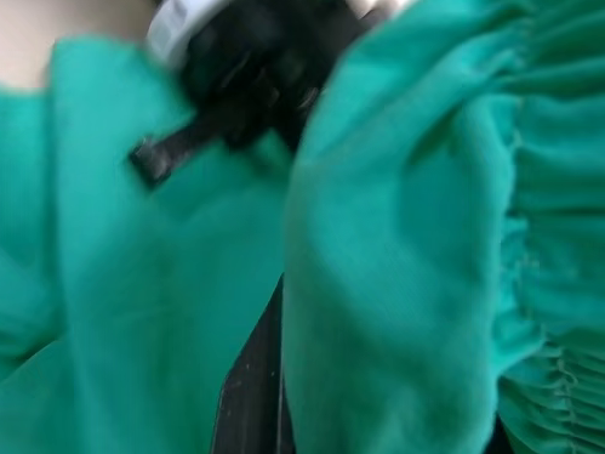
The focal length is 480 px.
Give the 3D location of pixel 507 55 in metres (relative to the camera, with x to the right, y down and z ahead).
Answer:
(0.028, -0.023, 0.064)

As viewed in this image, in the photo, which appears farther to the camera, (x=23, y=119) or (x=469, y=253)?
(x=23, y=119)

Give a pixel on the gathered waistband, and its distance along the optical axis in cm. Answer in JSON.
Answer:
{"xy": [427, 271], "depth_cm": 5.8}

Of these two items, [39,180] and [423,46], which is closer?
[423,46]

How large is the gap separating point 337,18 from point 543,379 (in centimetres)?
12.1

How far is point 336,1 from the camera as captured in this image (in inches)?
5.93

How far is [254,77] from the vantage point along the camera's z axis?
16.0 centimetres

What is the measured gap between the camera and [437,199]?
0.196ft

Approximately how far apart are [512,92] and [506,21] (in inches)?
0.45

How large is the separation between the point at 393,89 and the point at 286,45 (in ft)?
0.304

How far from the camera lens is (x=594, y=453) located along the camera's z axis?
0.082 meters

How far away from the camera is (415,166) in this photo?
2.44 inches

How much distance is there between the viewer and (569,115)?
0.060 metres

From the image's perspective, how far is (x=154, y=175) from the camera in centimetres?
14.2

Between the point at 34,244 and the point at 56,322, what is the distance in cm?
2.7

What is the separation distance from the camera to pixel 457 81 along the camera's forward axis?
62 mm

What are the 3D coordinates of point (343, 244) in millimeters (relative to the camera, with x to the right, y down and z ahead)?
(5, 2, 61)

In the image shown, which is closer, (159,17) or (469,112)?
(469,112)
